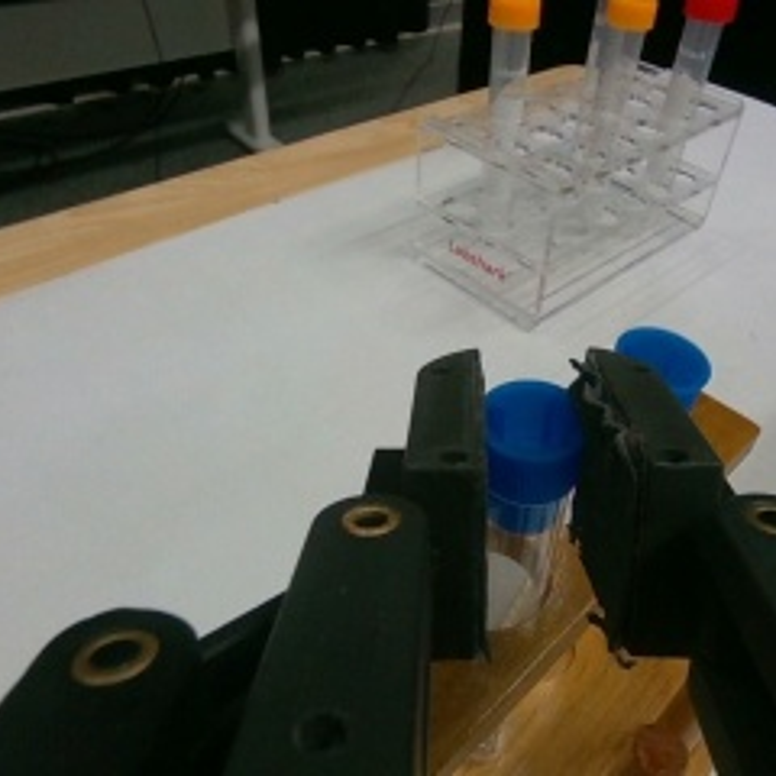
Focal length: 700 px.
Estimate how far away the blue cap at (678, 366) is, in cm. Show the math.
True span ≈ 1.4 cm
Edges: (634, 329), (703, 387)
Span in pixels = sqrt((703 - 634)^2 + (387 - 329)^2) = 90 px
Depth = focal length * true span / span in pixels = 700 * 1.4 / 90 = 10.9 cm
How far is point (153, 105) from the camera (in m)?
1.981
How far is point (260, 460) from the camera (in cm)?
25.5
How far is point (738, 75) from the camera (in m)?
1.018
